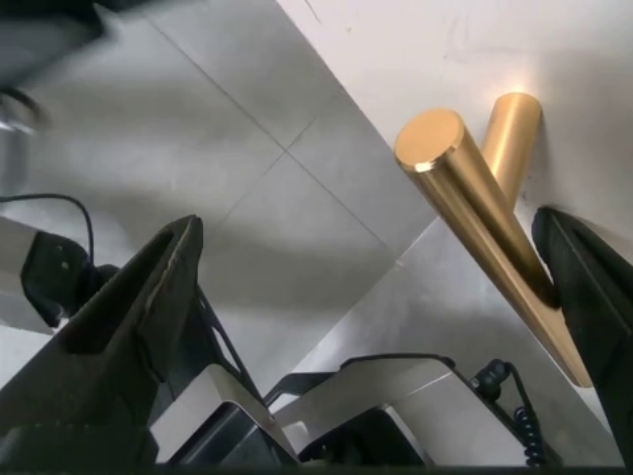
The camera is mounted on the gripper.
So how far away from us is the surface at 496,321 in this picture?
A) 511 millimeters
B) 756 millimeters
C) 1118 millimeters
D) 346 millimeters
B)
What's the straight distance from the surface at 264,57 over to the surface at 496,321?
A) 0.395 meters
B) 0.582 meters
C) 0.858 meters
B)
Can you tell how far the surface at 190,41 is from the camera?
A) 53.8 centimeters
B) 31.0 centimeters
A)
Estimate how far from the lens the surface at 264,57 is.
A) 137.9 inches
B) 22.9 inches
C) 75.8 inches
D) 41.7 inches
B)
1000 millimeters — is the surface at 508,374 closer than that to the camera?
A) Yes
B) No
A)
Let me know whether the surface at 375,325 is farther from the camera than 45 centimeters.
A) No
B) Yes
B)
